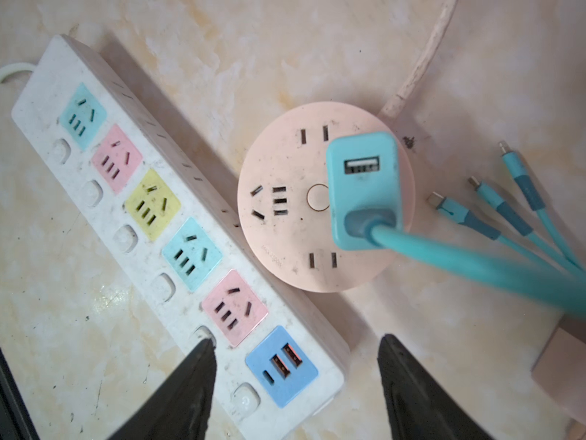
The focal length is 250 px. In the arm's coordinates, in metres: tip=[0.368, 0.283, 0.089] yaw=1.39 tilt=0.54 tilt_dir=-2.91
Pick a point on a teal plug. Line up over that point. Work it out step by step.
Teal plug: at (364, 191)
Spot straight below the gripper: (319, 290)
Offset right in the image ≈ 0.027 m
Offset up in the image ≈ 0.057 m
Image right, in the arm's axes = (cos(yaw), sin(yaw)) = (cos(1.39), sin(1.39)) = (0.180, 0.984)
Image up, in the arm's axes = (-sin(yaw), cos(yaw)) = (-0.984, 0.180)
Move = offset right × image right + offset up × image up = 0.027 × (0.180, 0.984) + 0.057 × (-0.984, 0.180) = (-0.051, 0.037) m
New position = tip + move = (0.368, 0.283) + (-0.051, 0.037) = (0.317, 0.320) m
Length of the move = √((-0.051)² + 0.037²) = 0.063 m
Lined up to begin with (within 0.02 m)? 0.063 ≥ 0.02, so no
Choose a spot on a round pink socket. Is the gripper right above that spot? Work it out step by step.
Round pink socket: at (290, 228)
Spot straight below the gripper: (319, 290)
Offset right in the image ≈ -0.013 m
Offset up in the image ≈ 0.041 m
Image right, in the arm's axes = (cos(yaw), sin(yaw)) = (cos(1.39), sin(1.39)) = (0.180, 0.984)
Image up, in the arm's axes = (-sin(yaw), cos(yaw)) = (-0.984, 0.180)
Move = offset right × image right + offset up × image up = -0.013 × (0.180, 0.984) + 0.041 × (-0.984, 0.180) = (-0.043, -0.005) m
New position = tip + move = (0.368, 0.283) + (-0.043, -0.005) = (0.325, 0.278) m
Length of the move = √((-0.043)² + (-0.005)²) = 0.043 m
Lined up (within 0.02 m)? 0.043 ≥ 0.02, so no
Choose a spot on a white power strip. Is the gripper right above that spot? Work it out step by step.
White power strip: at (145, 213)
Spot straight below the gripper: (319, 290)
Offset right in the image ≈ -0.112 m
Offset up in the image ≈ 0.050 m
Image right, in the arm's axes = (cos(yaw), sin(yaw)) = (cos(1.39), sin(1.39)) = (0.180, 0.984)
Image up, in the arm's axes = (-sin(yaw), cos(yaw)) = (-0.984, 0.180)
Move = offset right × image right + offset up × image up = -0.112 × (0.180, 0.984) + 0.050 × (-0.984, 0.180) = (-0.069, -0.101) m
New position = tip + move = (0.368, 0.283) + (-0.069, -0.101) = (0.299, 0.182) m
Length of the move = √((-0.069)² + (-0.101)²) = 0.122 m
Lined up (within 0.02 m)? 0.122 ≥ 0.02, so no
